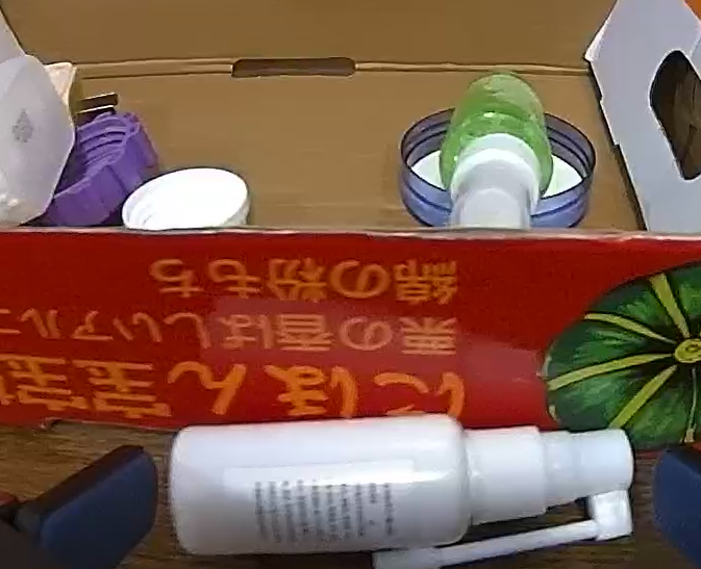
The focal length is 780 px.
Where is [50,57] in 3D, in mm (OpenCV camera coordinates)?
(-158, -117, 373)

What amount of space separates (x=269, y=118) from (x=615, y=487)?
225mm

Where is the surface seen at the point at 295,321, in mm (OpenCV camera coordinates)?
(-11, 7, 155)

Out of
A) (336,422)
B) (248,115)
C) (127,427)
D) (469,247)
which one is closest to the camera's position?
(469,247)

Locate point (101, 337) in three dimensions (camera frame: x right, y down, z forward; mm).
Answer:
(-55, 12, 165)

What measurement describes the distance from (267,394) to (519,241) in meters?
0.069

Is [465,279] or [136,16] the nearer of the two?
[465,279]

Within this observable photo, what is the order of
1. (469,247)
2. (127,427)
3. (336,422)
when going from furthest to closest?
(127,427), (336,422), (469,247)

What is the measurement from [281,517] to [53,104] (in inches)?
7.21

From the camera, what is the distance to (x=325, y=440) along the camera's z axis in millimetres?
157

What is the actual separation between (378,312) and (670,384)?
0.066 metres

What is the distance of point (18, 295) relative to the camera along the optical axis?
159 mm

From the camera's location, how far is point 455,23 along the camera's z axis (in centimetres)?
33.9

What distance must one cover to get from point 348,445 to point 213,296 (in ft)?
0.132

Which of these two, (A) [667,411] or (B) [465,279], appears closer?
(B) [465,279]

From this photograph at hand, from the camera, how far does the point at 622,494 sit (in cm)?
15.9

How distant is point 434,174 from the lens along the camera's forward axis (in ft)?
0.902

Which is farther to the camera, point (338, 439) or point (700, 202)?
point (700, 202)

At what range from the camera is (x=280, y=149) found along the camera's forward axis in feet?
1.012

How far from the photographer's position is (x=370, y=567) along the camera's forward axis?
164mm

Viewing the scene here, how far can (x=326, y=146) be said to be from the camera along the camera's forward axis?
1.005ft

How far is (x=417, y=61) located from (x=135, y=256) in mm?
241

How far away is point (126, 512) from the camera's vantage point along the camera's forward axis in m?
0.123
